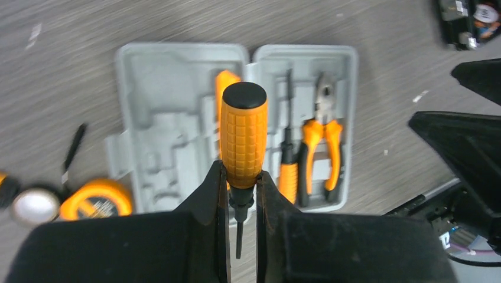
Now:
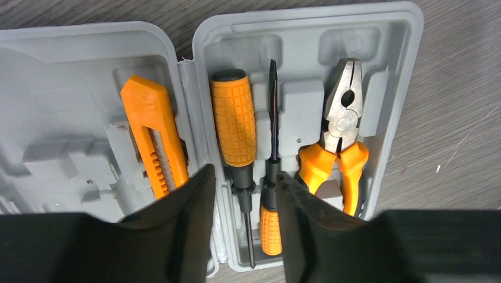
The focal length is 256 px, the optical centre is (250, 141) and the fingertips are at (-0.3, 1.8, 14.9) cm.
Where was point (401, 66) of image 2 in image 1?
[350, 77]
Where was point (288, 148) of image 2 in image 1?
[296, 121]
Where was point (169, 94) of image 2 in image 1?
[240, 80]
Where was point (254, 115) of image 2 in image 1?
[279, 99]
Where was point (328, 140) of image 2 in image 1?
[318, 115]
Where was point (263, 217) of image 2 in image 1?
[281, 170]
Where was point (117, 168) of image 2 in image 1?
[201, 125]
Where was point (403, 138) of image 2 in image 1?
[361, 127]
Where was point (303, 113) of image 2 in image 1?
[304, 99]
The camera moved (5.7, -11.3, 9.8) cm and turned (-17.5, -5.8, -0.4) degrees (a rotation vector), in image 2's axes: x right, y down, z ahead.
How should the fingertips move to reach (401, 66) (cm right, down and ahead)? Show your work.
Same point in image 1: (350, 77)
Lens distortion: small
With the camera's turn undone = (350, 77) rotated by (17.5, 5.8, 0.4) degrees = (399, -21)
Shift in y = -21 − 66 = -87 px
Pixels from centre = -21 − 141 = -162 px
Depth = (focal length × move down − pixels from centre × move ahead) ÷ shift = (256 × (-11.3) − (-162) × 9.8) ÷ (-87) = (-2892.8 − (-1587.6)) ÷ (-87) = -1305.2 ÷ (-87) = 15.0 cm
Right of the camera ≈ 9.0 cm
Down from the camera ≈ -4.5 cm
Offset = (right, down, depth) − fingertips = (9.0, -4.5, 15.0) − (-0.3, 1.8, 14.9) = (9.3, -6.3, 0.1) cm
Would closing now pinch that exact spot? no
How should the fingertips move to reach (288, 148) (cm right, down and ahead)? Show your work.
Same point in image 1: (296, 121)
Lens distortion: small
With the camera's turn undone = (296, 121) rotated by (17.5, 5.8, 0.4) degrees = (329, 37)
Shift in y = 37 − 148 = -111 px
Pixels from centre = 37 − 141 = -104 px
Depth = (focal length × move down − pixels from centre × move ahead) ÷ shift = (256 × (-11.3) − (-104) × 9.8) ÷ (-111) = (-2892.8 − (-1019.2)) ÷ (-111) = -1873.6 ÷ (-111) = 16.9 cm
Right of the camera = (x − centre x) × depth ÷ focal length = (288 − 250) × 16.9 ÷ 256 = 2.5 cm
Down from the camera = (y − centre y) × depth ÷ focal length = (148 − 141) × 16.9 ÷ 256 = 0.5 cm
Offset = (right, down, depth) − fingertips = (2.5, 0.5, 16.9) − (-0.3, 1.8, 14.9) = (2.8, -1.3, 2.0) cm
Would closing now pinch that exact spot? no
